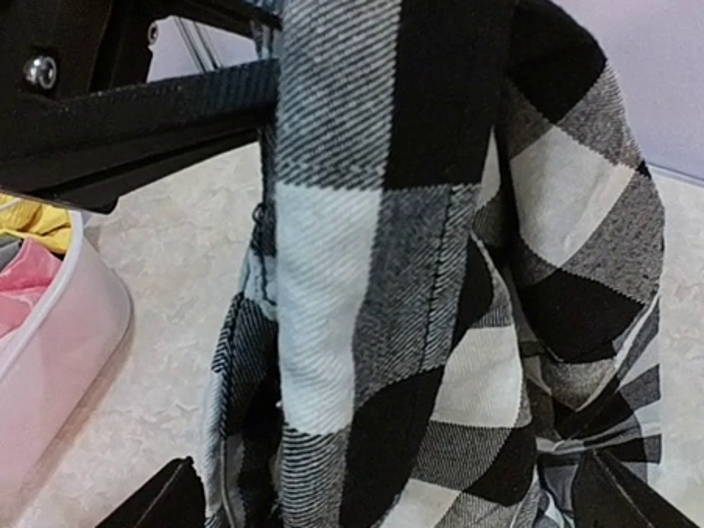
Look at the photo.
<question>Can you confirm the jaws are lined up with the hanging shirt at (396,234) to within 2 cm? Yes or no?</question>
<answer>no</answer>
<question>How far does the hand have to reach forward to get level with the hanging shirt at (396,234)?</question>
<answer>0.008 m</answer>
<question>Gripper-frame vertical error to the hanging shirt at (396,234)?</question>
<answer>0.051 m up</answer>
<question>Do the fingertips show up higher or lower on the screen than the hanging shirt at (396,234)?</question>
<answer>lower</answer>
